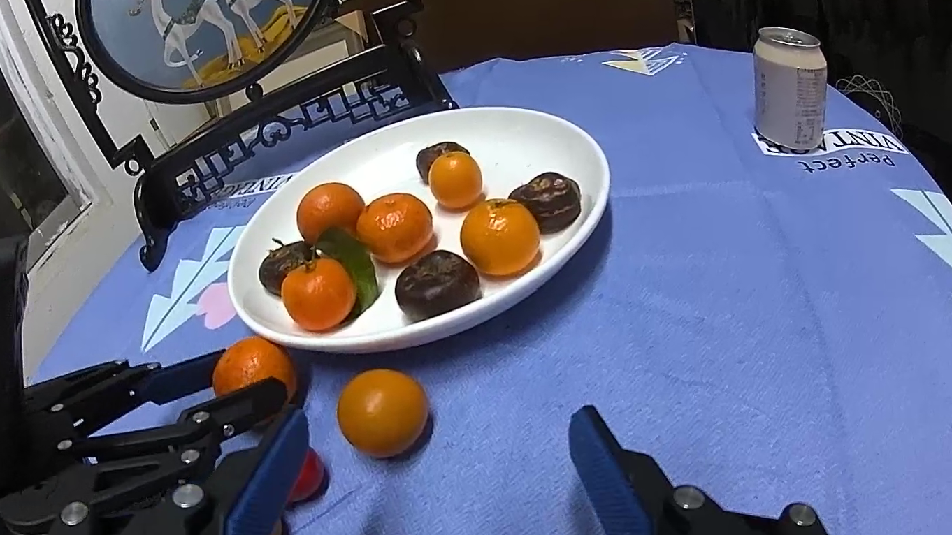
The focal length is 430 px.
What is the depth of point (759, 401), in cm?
13.8
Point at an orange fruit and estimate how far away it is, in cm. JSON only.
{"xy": [500, 237], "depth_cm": 20.6}
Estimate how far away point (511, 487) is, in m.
0.154
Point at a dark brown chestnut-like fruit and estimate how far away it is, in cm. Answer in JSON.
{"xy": [438, 281], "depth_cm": 20.1}
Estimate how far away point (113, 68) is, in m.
0.328
